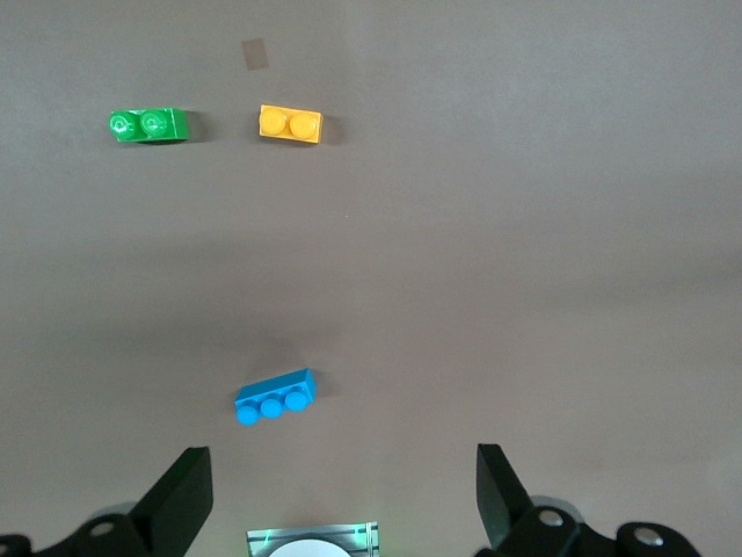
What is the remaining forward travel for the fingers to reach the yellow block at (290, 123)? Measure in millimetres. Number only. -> 319
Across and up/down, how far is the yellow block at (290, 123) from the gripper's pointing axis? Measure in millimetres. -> 78 left and 201 up
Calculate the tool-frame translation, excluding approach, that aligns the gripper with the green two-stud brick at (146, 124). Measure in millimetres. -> 222 left and 197 up
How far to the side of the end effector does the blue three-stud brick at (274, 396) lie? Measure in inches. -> 5 left
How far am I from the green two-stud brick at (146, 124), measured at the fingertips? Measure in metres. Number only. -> 0.43
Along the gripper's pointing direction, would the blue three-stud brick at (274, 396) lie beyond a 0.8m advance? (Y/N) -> N
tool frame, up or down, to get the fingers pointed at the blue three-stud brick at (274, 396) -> down
